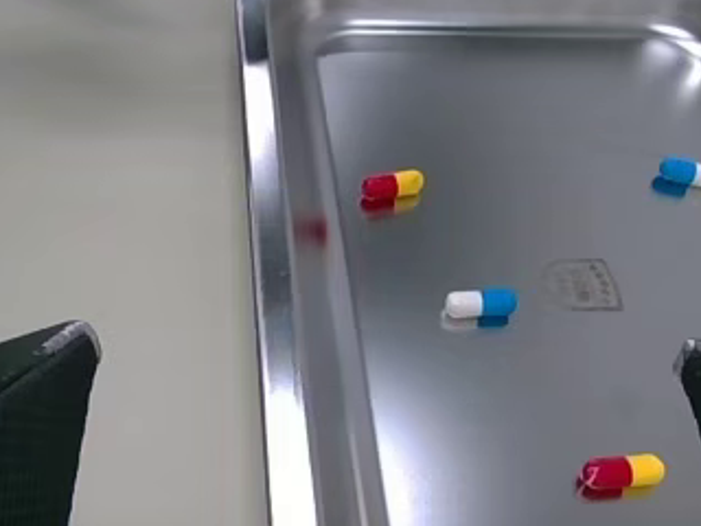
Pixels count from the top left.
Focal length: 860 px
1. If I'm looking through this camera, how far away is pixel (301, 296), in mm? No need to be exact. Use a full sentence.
In this image, the depth of pixel (301, 296) is roughly 228 mm.
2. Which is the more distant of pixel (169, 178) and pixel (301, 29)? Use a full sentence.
Of pixel (169, 178) and pixel (301, 29), the more distant from the viewpoint is pixel (301, 29).
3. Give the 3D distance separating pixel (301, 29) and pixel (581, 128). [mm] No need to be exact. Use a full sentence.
Pixel (301, 29) and pixel (581, 128) sit about 108 mm from each other.
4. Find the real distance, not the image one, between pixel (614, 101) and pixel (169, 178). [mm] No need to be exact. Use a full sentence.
The distance separating pixel (614, 101) and pixel (169, 178) is roughly 164 mm.
